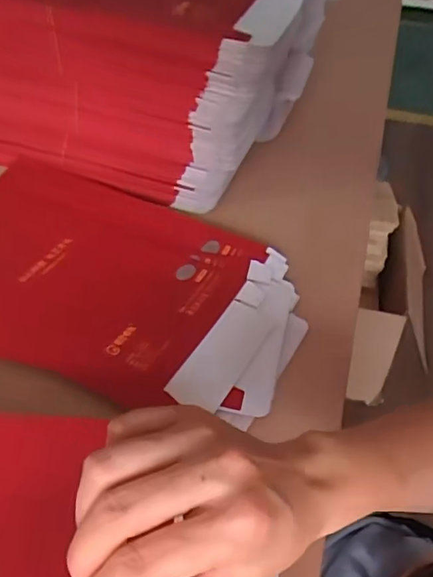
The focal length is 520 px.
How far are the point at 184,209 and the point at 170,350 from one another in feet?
0.744

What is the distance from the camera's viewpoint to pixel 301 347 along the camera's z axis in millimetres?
470

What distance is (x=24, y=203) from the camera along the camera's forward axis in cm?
56.3

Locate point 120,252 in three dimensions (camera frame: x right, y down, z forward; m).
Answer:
(-0.097, -0.035, 0.526)

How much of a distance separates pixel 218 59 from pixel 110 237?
0.189m

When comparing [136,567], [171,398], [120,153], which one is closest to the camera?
[136,567]

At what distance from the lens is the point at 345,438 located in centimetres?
27.2

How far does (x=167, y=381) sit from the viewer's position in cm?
41.0

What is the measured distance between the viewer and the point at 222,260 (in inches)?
20.99

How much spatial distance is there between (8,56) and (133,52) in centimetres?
14.9

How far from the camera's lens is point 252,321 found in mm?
475

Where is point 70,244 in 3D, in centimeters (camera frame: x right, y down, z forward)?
(-14.8, -4.4, 53.0)

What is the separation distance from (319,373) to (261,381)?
0.189ft

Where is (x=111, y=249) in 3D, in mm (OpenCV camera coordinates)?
(-106, -38, 527)

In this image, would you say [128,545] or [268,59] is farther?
[268,59]

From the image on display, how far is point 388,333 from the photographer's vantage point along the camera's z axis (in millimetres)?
1156

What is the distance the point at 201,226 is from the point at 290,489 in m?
0.378

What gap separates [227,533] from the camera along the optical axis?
17.3 centimetres

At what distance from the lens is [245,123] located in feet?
1.830

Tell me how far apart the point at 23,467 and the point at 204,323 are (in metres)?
0.212

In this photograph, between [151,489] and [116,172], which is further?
[116,172]

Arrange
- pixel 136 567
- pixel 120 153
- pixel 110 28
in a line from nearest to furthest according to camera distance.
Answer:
pixel 136 567 → pixel 110 28 → pixel 120 153

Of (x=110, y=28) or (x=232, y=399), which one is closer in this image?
(x=232, y=399)
